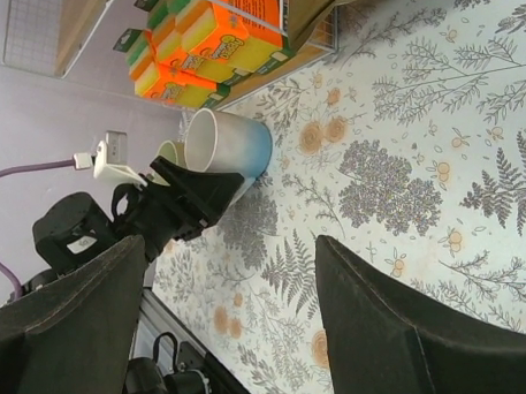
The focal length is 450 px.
fingers to the flowered cloth near (x=417, y=169) how far ~31.2 centimeters
